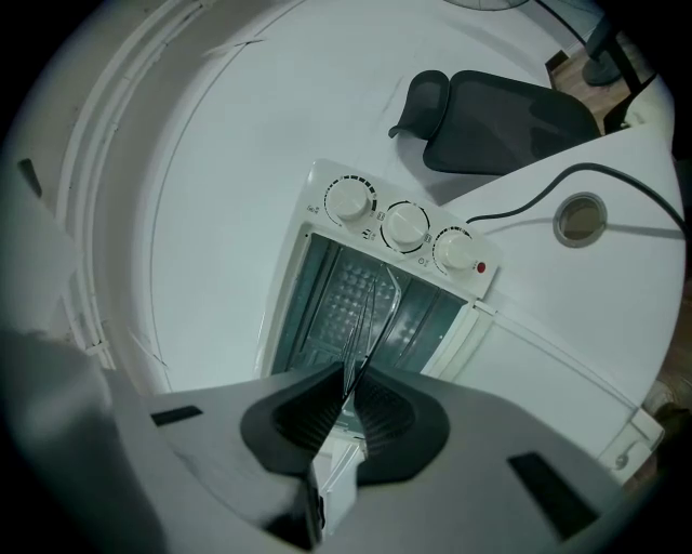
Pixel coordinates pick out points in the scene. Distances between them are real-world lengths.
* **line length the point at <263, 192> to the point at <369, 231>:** 59.9 cm
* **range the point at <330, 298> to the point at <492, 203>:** 42.8 cm
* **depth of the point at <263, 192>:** 54.9 cm
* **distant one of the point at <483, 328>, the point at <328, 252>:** the point at <328, 252>
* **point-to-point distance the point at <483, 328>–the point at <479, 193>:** 29.9 cm
